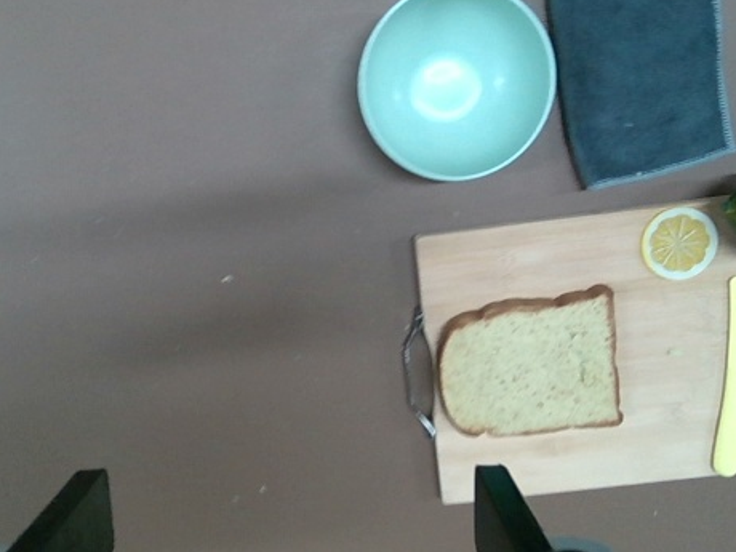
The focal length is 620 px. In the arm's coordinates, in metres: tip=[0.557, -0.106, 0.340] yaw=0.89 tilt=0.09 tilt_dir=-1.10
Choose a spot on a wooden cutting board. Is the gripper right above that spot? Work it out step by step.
Wooden cutting board: pixel (671, 324)
Going straight down, the gripper lands at: (332, 241)
Error right in the image ~ 0.275 m
Error up in the image ~ -0.069 m
Image right, in the arm's axes = (cos(yaw), sin(yaw)) = (cos(0.89), sin(0.89)) = (0.629, 0.777)
Image up, in the arm's axes = (-sin(yaw), cos(yaw)) = (-0.777, 0.629)
Move = error right * image right + error up * image up = 0.275 * (0.629, 0.777) + (-0.069) * (-0.777, 0.629) = (0.227, 0.170) m
Target = tip + move = (0.557, -0.106) + (0.227, 0.170) = (0.784, 0.064) m
Distance to move = sqrt(0.227**2 + 0.170**2) = 0.284 m
Lined up (within 0.02 m)? 0.284 >= 0.02, so no
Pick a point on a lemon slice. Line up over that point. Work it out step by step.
Lemon slice: pixel (680, 236)
Going straight down, the gripper lands at: (332, 241)
Error right in the image ~ 0.273 m
Error up in the image ~ 0.004 m
Image right, in the arm's axes = (cos(yaw), sin(yaw)) = (cos(0.89), sin(0.89)) = (0.629, 0.777)
Image up, in the arm's axes = (-sin(yaw), cos(yaw)) = (-0.777, 0.629)
Move = error right * image right + error up * image up = 0.273 * (0.629, 0.777) + 0.004 * (-0.777, 0.629) = (0.169, 0.215) m
Target = tip + move = (0.557, -0.106) + (0.169, 0.215) = (0.726, 0.109) m
Distance to move = sqrt(0.169**2 + 0.215**2) = 0.273 m
Lined up to begin with (within 0.02 m)? 0.273 >= 0.02, so no
